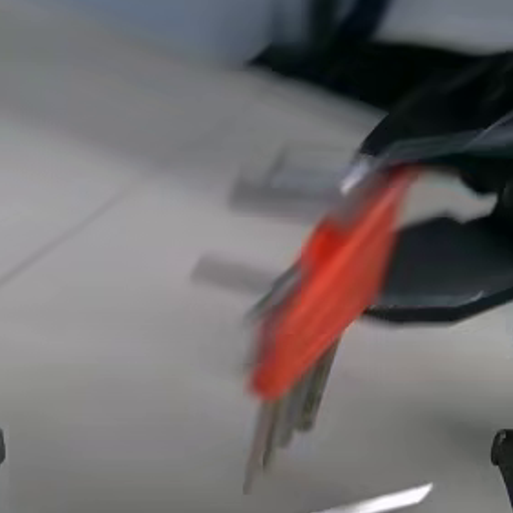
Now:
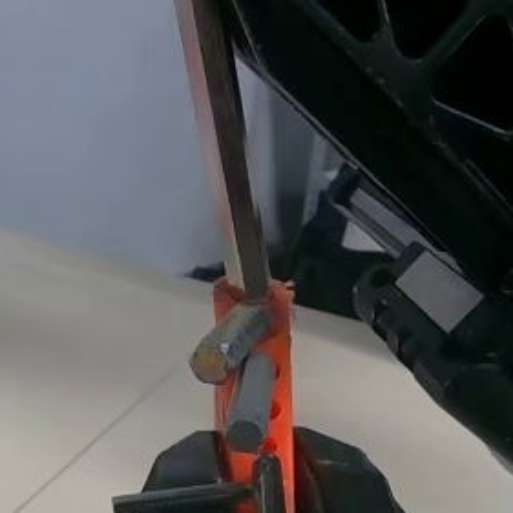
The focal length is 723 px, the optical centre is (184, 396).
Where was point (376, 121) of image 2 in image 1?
on the gripper
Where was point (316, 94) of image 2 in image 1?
on the gripper
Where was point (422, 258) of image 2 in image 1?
on the gripper
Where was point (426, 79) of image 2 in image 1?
on the gripper
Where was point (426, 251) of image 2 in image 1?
on the gripper
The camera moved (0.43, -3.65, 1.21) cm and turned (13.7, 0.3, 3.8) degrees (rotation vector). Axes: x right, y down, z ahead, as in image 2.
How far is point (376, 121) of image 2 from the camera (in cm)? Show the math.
In image 1: it moves with the camera, so can't triangulate
Depth by eye ≈ 7.4 cm
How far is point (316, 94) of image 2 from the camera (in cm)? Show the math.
In image 1: it moves with the camera, so can't triangulate
Depth by eye ≈ 7.2 cm
